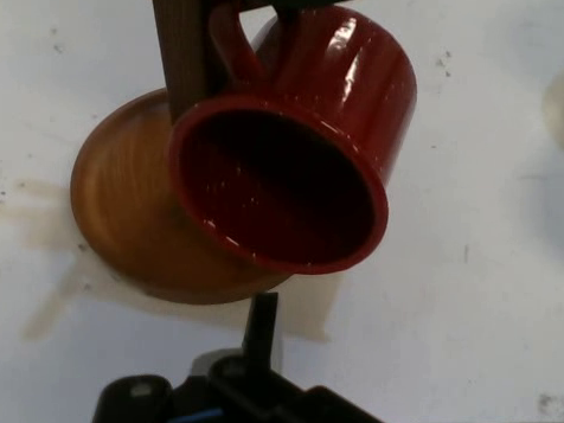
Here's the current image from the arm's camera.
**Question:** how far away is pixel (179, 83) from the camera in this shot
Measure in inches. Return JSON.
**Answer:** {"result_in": 12.8}

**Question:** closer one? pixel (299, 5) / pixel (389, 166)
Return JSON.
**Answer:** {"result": "pixel (299, 5)"}

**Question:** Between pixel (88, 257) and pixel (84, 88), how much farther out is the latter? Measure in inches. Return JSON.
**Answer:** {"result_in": 3.1}

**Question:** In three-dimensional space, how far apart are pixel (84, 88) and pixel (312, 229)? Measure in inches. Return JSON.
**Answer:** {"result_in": 8.2}

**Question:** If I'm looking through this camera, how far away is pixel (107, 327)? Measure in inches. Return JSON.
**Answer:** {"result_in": 14.3}

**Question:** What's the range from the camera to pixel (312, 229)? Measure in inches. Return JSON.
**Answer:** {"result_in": 13.6}

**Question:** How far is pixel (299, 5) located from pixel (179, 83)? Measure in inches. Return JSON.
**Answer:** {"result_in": 4.2}

